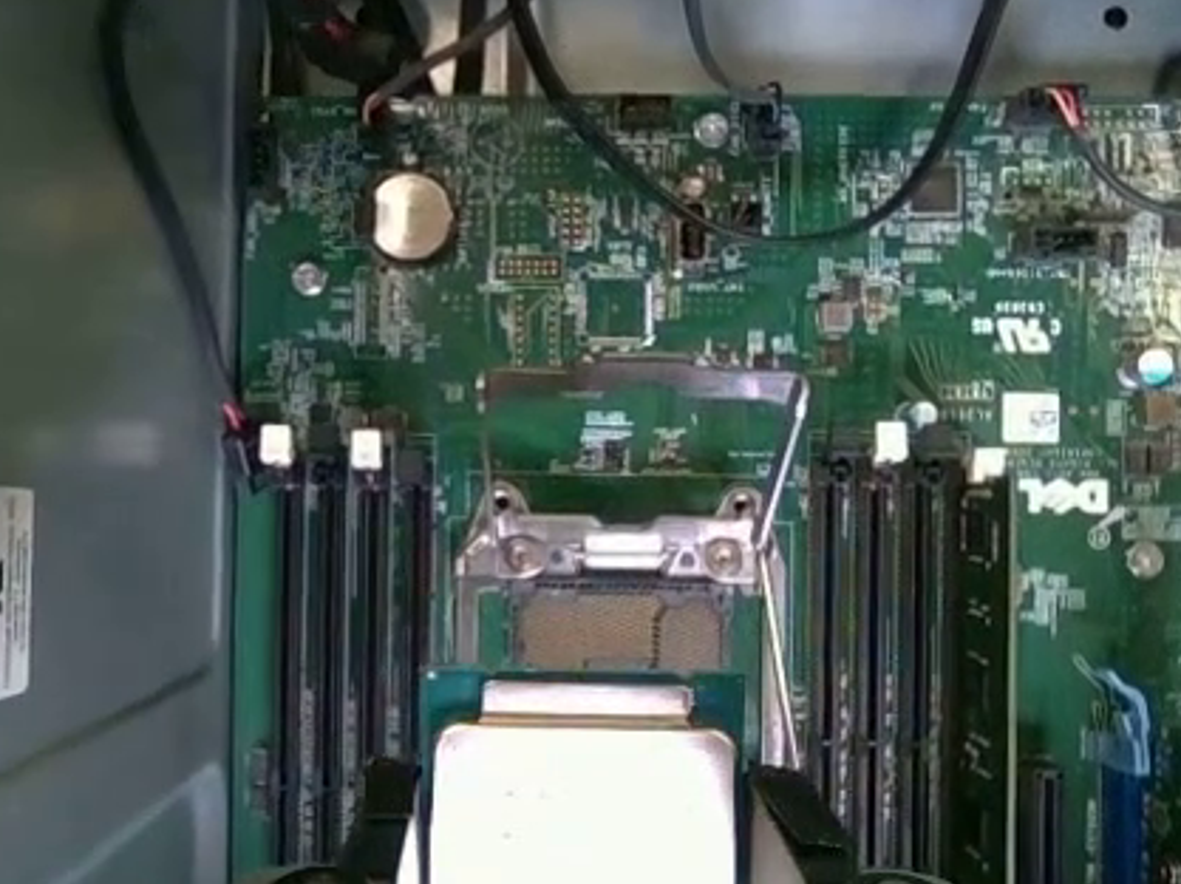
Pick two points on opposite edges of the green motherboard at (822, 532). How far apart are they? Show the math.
Physical size ≈ 15.9 cm
Edge pixels: (819, 777), (830, 100)
Size in the image = √((830 - 819)² + (777 - 100)²) = 677 px
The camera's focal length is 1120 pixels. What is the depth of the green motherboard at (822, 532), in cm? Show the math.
Distance = focal length × physical size / size in the image = 1120 × 15.9 / 677 = 26.3 cm
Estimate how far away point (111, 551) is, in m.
0.20
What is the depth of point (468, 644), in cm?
26.3
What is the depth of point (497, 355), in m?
0.27
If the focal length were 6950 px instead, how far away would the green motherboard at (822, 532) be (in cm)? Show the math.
Distance = focal length × physical size / size in the image = 6950 × 15.9 / 677 = 163.2 cm
